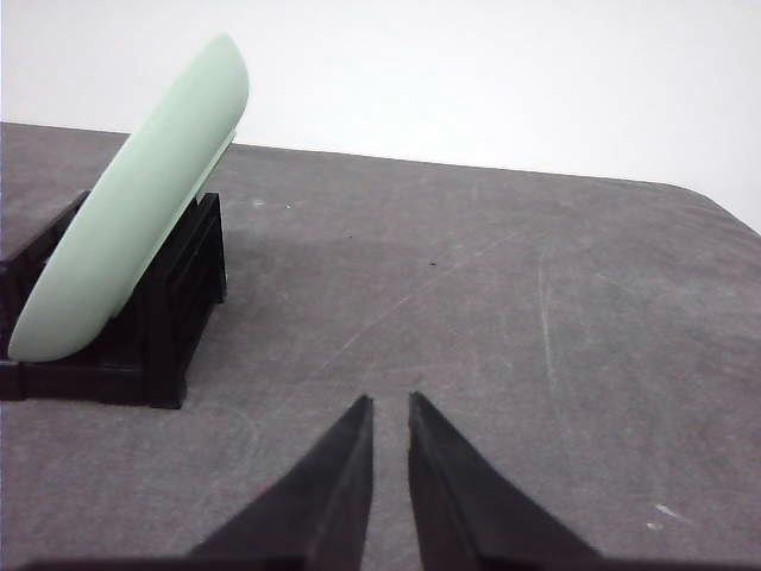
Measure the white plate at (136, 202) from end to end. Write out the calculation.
Real size: about 17.3 cm
Edge pixels: (33, 361), (237, 49)
Size in pixels = sqrt((237 - 33)^2 + (361 - 49)^2) = 373 px
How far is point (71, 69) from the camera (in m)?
0.651
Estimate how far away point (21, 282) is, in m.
0.266
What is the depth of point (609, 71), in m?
0.661
